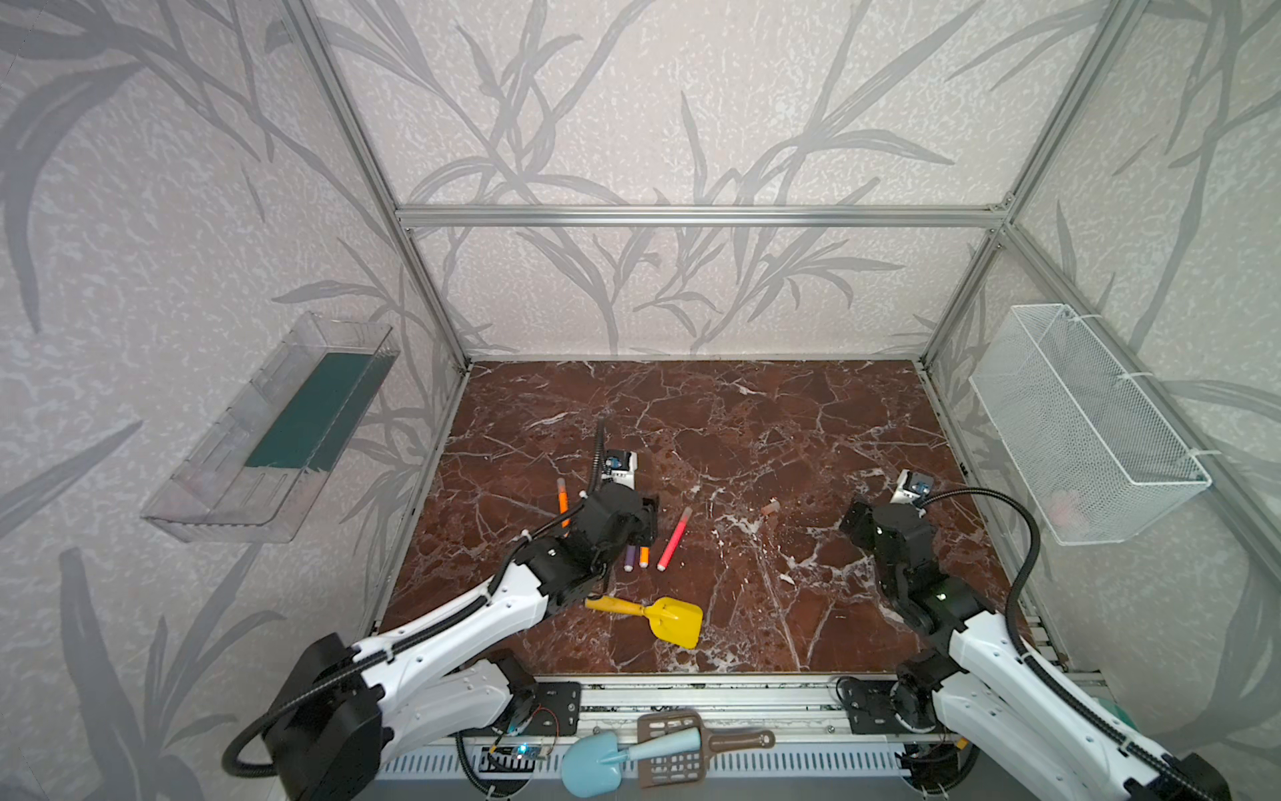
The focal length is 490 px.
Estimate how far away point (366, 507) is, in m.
0.915
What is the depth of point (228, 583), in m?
0.634
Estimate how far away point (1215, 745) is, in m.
0.624
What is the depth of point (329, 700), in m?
0.453
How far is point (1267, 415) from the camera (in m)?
0.569
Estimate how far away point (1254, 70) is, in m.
0.585
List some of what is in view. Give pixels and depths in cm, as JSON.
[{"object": "white wire mesh basket", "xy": [1102, 458], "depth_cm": 63.4}, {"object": "small circuit board", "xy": [520, 750], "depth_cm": 72.0}, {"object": "brown toy sieve scoop", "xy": [691, 767], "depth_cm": 71.1}]
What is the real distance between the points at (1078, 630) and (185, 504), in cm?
131.1
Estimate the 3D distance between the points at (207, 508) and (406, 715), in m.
0.370
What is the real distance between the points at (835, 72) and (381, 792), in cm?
129.6
